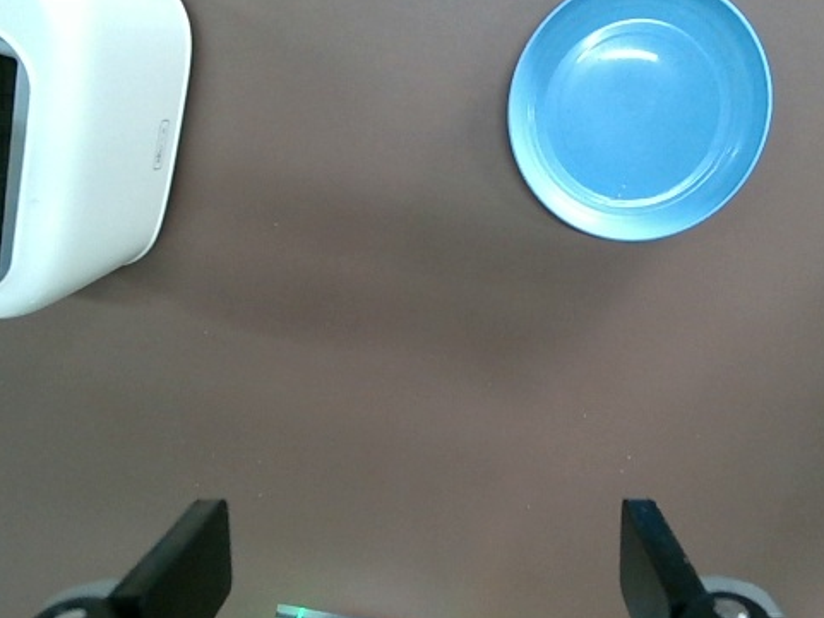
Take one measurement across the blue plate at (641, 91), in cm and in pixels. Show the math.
Physical span ≈ 19.7 cm
Opposite edges: (509, 106), (770, 106)
Apparent span = 770 - 509 = 261 px
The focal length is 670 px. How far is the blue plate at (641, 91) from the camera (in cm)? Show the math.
Distance from the camera = focal length · physical span / apparent span = 670 · 19.7 / 261 = 50.6 cm
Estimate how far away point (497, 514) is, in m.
0.63
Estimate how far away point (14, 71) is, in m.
0.39
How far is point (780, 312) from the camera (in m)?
0.57
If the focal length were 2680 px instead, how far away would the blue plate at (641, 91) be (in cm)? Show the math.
Distance from the camera = focal length · physical span / apparent span = 2680 · 19.7 / 261 = 202.3 cm
